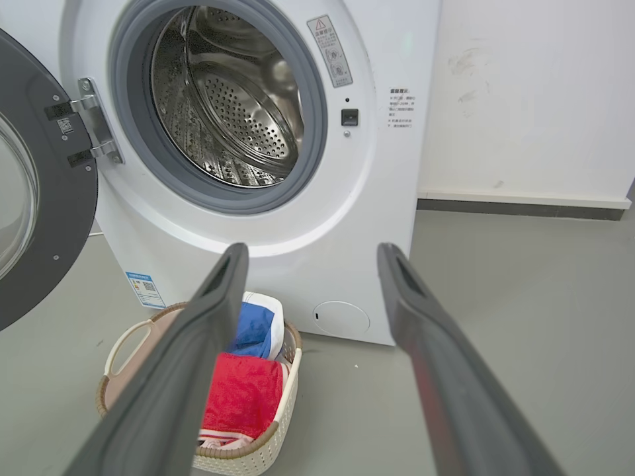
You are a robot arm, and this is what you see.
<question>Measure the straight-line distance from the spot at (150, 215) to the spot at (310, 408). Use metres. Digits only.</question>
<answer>0.470</answer>
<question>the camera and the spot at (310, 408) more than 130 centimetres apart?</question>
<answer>no</answer>
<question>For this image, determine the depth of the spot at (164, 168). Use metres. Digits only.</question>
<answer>0.555</answer>
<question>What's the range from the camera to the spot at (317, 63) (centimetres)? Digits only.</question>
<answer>40.3</answer>
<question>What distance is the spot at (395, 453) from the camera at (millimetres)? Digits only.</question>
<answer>541</answer>
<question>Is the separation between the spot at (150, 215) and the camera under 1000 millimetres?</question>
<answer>yes</answer>
